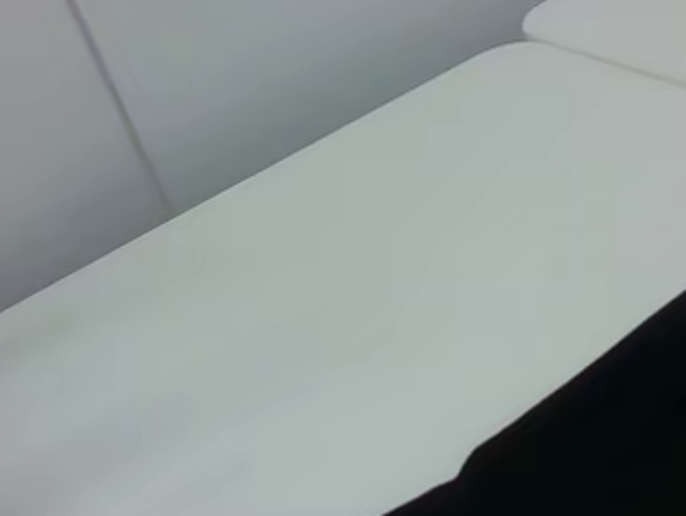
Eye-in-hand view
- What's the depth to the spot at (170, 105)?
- About 74.0 centimetres
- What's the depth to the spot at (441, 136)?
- About 67.0 centimetres
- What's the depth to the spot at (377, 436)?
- About 47.7 centimetres
